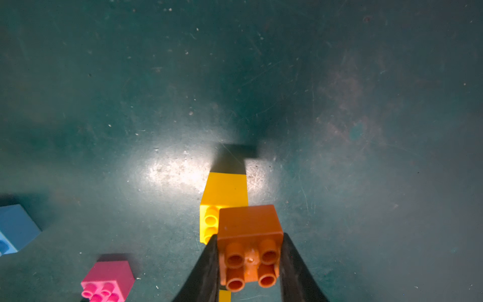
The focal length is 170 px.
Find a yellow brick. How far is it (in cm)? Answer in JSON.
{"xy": [225, 193], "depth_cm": 12.3}
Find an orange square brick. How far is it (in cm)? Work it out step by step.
Position in the image: (250, 233)
Edges: (218, 250), (281, 246)
Size in pixels = sqrt((281 - 218)^2 + (250 - 246)^2) = 63 px
Actual size: about 2.8 cm
Depth = focal length * actual size / size in pixels = 170 * 2.8 / 63 = 7.6 cm
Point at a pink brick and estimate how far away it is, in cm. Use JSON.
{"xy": [108, 283], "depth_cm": 16.2}
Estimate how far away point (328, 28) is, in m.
0.112
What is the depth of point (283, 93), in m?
0.126
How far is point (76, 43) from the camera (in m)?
0.110
